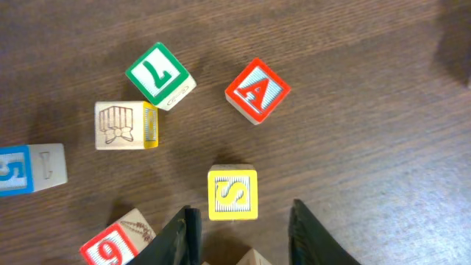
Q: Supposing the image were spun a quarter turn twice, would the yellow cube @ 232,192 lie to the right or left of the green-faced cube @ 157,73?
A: Left.
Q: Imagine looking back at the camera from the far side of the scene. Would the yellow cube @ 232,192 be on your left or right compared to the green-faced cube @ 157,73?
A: Left.
